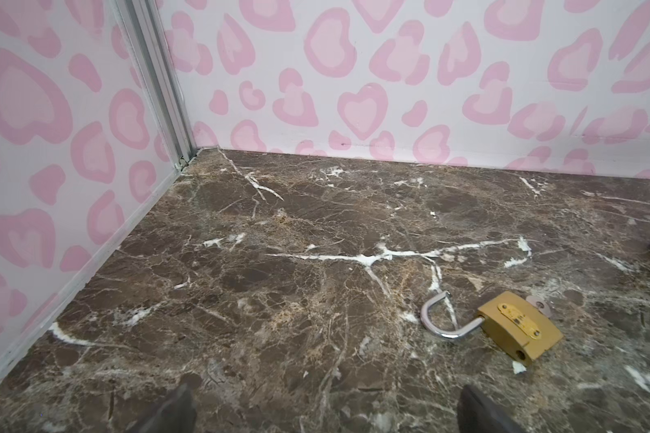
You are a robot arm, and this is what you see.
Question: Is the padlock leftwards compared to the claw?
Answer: no

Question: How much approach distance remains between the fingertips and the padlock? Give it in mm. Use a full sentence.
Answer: The padlock lies ahead of the gripper tips, along the gripper axis, by 100 mm.

